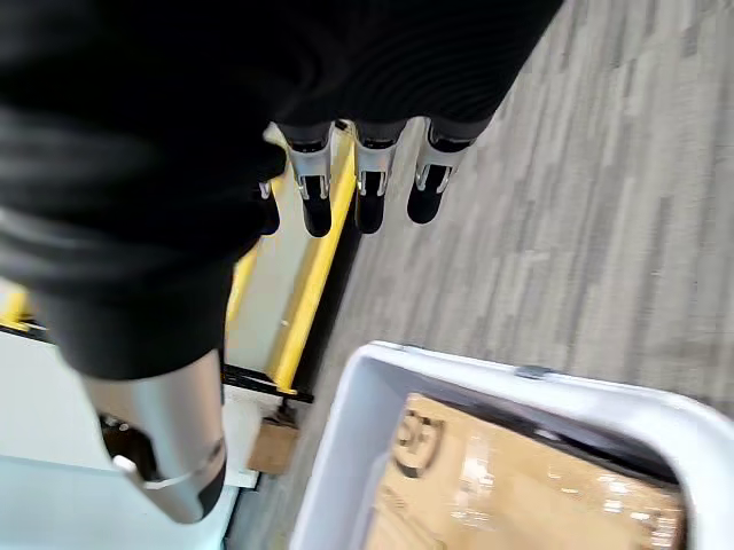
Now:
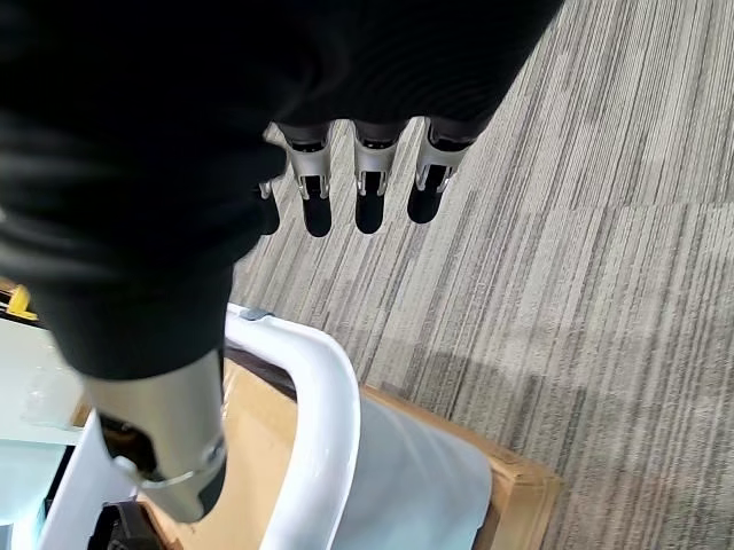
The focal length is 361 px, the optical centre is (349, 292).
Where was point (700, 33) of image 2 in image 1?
out of view
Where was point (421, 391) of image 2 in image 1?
hidden
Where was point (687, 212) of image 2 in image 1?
out of view
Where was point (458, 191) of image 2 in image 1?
[636, 205]
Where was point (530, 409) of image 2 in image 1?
out of view
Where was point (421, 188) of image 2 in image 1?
on the gripper
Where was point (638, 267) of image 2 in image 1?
out of view
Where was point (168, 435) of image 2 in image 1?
on the gripper
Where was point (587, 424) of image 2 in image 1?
out of view
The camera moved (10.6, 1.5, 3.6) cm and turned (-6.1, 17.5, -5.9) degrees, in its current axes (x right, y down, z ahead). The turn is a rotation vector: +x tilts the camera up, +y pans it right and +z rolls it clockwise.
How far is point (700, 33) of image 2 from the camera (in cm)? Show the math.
Match in image 1: out of view, so can't triangulate
Depth by eye ≈ 56.6 cm
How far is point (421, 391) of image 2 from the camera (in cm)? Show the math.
Match in image 1: hidden, so can't triangulate
Depth by eye ≈ 71.8 cm
